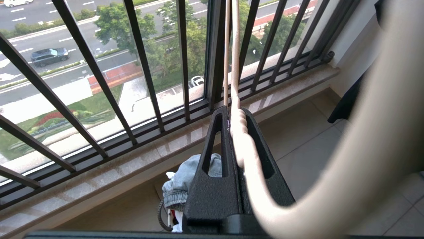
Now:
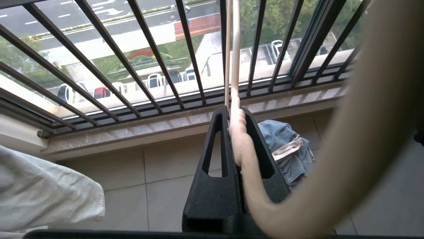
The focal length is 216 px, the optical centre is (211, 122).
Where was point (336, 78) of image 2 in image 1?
[254, 90]
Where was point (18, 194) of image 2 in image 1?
out of view
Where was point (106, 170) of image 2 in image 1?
out of view
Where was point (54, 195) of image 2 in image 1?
out of view
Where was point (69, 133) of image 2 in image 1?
out of view
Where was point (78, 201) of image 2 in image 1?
out of view
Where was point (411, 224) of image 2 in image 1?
[366, 221]
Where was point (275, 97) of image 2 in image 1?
[195, 126]
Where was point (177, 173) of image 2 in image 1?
out of view
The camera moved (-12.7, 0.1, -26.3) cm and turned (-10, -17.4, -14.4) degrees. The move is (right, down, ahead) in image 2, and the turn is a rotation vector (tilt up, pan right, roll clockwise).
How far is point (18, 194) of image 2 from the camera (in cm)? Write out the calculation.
In image 1: out of view, so can't triangulate
Estimated depth: about 62.1 cm
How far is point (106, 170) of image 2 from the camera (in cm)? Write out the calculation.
In image 1: out of view, so can't triangulate
Estimated depth: about 145.0 cm
